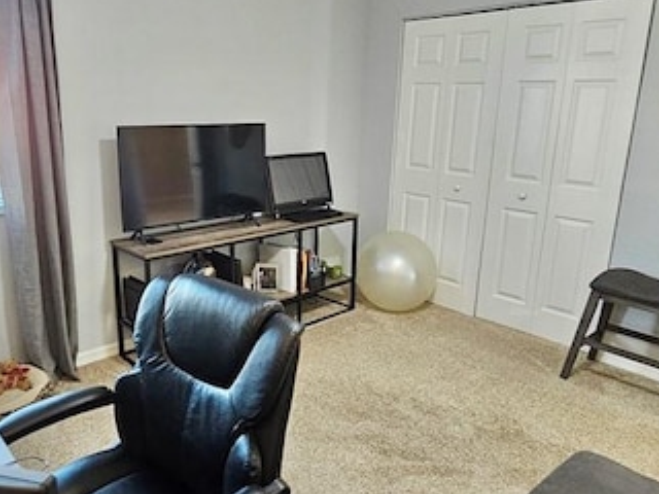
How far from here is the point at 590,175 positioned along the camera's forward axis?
10.9ft

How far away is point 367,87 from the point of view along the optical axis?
4199 mm

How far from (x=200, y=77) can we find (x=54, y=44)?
877 millimetres

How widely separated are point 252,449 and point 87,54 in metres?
2.26

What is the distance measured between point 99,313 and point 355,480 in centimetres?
167

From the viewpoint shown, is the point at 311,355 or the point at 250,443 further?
the point at 311,355

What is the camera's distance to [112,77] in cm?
273

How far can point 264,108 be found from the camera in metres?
3.55

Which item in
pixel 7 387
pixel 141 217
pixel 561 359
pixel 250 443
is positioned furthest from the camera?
pixel 561 359

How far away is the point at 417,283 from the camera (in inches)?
149

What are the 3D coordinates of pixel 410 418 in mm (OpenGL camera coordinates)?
(361, -817, -2688)

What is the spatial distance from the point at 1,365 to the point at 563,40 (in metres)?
3.50

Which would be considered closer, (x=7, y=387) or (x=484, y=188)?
(x=7, y=387)

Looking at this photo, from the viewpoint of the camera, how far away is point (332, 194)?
13.9 feet

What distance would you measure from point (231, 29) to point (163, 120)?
72 centimetres

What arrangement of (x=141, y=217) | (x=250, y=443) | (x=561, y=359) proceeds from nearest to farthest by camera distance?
(x=250, y=443) < (x=141, y=217) < (x=561, y=359)

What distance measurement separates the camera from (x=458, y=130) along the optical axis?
3.78 m

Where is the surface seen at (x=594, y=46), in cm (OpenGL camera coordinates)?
(142, 111, -319)

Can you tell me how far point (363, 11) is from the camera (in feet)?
13.2

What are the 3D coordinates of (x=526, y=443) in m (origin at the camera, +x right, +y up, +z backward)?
(0.84, -0.87, -2.56)

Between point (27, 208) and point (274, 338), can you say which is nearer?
point (274, 338)

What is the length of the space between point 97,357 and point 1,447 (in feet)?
6.47

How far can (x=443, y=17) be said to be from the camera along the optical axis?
12.1ft
